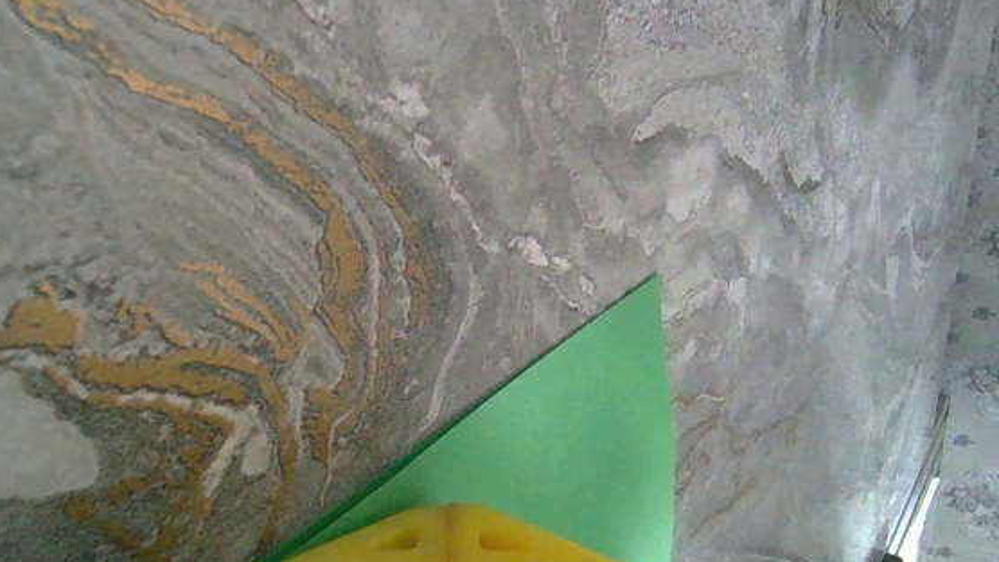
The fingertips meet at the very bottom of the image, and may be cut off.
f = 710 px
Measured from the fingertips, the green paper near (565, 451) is 0.03 metres away.
